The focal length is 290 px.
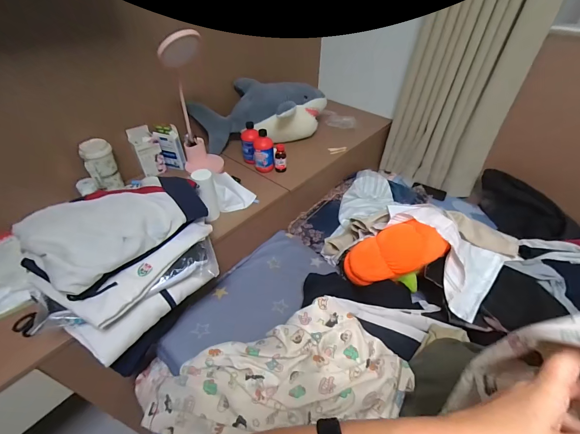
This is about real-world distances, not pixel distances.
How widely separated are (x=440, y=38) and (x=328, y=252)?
2.983 ft

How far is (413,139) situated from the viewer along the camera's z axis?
1.345m

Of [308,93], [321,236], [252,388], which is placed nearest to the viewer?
[252,388]

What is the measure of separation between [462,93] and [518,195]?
45.5cm

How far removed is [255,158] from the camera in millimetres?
1091

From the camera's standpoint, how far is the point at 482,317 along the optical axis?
0.755 meters

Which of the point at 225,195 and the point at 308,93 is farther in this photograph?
the point at 308,93

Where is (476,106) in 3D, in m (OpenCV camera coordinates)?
(0.736, -0.436, 1.145)

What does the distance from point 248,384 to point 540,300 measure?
32.63 inches

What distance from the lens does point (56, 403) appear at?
687mm

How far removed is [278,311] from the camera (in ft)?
2.878

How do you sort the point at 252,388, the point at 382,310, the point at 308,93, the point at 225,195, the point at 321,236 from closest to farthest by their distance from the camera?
1. the point at 252,388
2. the point at 382,310
3. the point at 225,195
4. the point at 321,236
5. the point at 308,93

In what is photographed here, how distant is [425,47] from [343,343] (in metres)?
1.139

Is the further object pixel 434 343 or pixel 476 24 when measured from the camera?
pixel 476 24

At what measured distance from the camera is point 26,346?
1.929ft

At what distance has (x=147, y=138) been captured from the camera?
40.11 inches

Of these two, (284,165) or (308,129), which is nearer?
(284,165)

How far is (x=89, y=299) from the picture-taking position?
591mm

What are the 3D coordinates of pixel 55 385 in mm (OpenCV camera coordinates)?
(-536, 385, 662)

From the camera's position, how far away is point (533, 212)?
3.572ft

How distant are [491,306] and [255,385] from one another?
2.130 feet

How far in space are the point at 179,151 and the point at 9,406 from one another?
82.3 cm

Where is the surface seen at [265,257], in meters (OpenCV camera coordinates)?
(-0.086, 0.143, 1.016)
